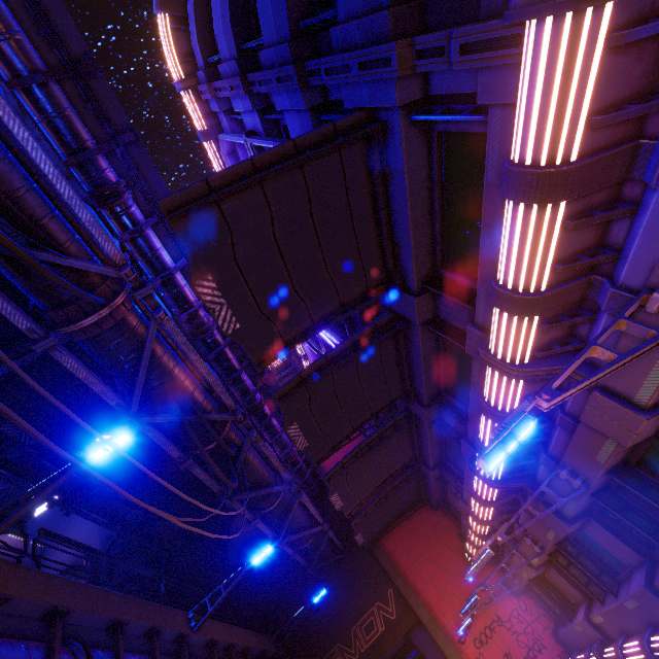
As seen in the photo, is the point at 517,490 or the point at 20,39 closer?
the point at 20,39

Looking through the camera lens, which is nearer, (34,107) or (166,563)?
(34,107)

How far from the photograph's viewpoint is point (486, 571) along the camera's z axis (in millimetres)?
15734

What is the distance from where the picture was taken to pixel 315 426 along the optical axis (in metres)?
9.91

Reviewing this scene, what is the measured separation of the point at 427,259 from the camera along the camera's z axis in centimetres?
776

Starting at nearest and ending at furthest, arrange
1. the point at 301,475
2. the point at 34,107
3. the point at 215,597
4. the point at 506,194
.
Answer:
the point at 506,194
the point at 34,107
the point at 215,597
the point at 301,475

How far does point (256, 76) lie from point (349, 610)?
2331 cm

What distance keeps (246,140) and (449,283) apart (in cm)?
773

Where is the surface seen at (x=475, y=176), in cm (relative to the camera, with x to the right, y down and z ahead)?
(265, -278, 599)

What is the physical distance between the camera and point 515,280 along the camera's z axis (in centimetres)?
498

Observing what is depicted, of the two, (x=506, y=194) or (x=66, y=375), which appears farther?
(x=66, y=375)

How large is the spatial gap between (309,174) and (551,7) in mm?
4004

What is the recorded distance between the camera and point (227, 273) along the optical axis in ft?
20.1

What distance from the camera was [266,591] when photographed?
1927 centimetres

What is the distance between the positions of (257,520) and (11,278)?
36.7ft

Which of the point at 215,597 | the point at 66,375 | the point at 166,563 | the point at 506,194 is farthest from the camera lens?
the point at 166,563

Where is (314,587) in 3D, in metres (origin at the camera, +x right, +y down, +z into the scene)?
(-0.85, 14.67, 18.73)

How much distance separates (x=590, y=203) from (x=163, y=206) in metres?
5.92

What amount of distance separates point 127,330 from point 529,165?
773cm

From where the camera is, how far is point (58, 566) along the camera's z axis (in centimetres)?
2598

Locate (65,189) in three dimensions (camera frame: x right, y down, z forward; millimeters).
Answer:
(-4312, -2278, 5379)

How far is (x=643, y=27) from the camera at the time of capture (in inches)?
115

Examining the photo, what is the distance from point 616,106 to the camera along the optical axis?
11.4 ft
